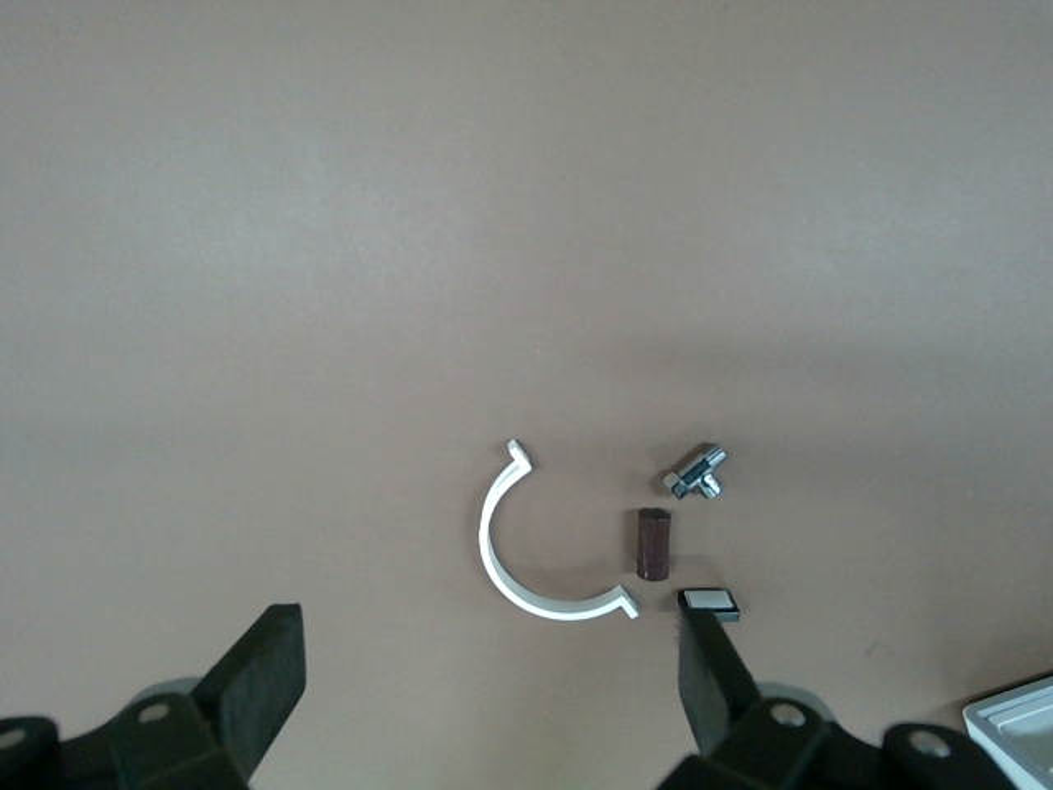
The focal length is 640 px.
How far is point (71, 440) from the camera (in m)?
0.574
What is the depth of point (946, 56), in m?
0.522
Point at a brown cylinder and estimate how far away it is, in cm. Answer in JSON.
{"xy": [652, 519], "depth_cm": 57.4}
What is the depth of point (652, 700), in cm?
63.0
